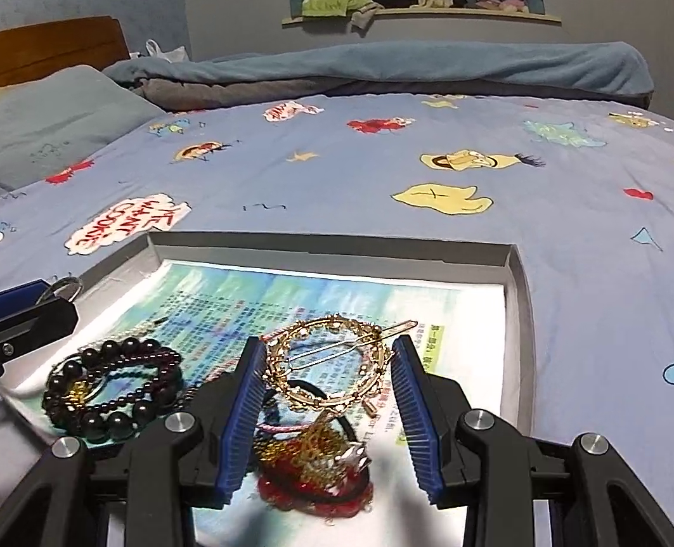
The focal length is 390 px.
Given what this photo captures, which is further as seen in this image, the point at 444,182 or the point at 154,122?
the point at 154,122

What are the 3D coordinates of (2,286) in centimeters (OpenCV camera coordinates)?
(-37.0, 2.0, 31.6)

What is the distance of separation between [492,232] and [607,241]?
0.100 metres

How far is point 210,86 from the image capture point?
1094mm

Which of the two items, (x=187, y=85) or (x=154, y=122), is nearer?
(x=154, y=122)

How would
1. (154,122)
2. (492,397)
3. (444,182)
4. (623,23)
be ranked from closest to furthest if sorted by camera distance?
(492,397)
(444,182)
(154,122)
(623,23)

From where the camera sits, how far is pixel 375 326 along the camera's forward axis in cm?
21.1

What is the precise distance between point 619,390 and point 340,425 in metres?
0.135

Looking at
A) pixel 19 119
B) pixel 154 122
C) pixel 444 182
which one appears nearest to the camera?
pixel 444 182

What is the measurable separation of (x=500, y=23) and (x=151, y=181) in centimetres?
205.6

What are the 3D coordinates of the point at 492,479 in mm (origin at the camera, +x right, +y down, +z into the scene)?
(28, 37, 59)

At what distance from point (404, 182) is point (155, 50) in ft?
6.598

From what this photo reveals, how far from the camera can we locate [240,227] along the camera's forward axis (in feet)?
1.201

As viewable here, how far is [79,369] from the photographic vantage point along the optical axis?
196 mm

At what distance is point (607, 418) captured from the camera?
13.6 centimetres

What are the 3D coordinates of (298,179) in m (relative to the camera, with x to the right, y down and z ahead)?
(-0.047, -0.116, 0.471)

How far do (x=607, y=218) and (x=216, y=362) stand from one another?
337 millimetres

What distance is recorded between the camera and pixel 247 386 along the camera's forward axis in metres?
0.095

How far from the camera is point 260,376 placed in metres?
0.112

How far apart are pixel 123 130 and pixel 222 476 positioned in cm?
113.7

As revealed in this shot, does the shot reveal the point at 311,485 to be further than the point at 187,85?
No

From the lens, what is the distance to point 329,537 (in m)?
0.116

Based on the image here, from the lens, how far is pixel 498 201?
34.6 cm
